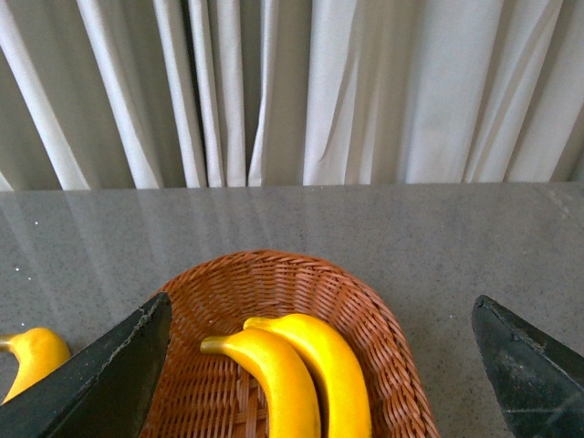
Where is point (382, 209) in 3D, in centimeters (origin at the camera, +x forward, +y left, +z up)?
(58.9, -14.6, 2.3)

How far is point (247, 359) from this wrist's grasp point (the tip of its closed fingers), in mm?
229

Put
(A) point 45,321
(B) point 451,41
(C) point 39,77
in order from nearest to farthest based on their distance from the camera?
(A) point 45,321 → (B) point 451,41 → (C) point 39,77

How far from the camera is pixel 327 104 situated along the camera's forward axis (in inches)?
21.83

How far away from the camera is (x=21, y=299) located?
0.432 metres

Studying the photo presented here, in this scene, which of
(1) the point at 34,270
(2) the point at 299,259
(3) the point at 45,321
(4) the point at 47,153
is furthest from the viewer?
(4) the point at 47,153

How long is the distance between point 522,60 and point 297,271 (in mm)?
450

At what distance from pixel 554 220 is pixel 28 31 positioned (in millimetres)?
828

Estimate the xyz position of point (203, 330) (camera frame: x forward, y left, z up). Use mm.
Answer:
(366, 90, -109)

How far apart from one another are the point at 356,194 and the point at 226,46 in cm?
31.1

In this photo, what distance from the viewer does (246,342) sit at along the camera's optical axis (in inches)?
12.32

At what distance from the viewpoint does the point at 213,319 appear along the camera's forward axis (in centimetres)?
37.8

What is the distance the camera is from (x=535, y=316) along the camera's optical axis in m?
0.395

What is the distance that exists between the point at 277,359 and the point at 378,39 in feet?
1.511

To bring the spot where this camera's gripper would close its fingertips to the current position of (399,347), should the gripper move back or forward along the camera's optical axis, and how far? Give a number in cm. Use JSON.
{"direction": "forward", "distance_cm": 19.1}

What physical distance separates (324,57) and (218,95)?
0.582ft

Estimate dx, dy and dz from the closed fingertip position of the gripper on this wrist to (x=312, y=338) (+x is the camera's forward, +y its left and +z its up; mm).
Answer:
(210, -9, -76)

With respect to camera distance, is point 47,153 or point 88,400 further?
point 47,153

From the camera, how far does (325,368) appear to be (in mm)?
288

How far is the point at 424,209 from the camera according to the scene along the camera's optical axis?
58.5cm

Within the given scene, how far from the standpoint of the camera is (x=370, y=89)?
1.842 ft

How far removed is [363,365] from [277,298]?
0.117 m

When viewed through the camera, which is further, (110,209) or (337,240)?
(110,209)

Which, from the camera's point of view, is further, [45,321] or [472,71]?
[472,71]

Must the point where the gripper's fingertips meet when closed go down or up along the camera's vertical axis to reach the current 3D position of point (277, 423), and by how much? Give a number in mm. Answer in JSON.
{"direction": "down", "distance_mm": 117}

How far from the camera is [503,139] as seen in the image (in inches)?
23.55

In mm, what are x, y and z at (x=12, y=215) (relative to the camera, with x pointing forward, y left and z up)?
(588, 458, 12)
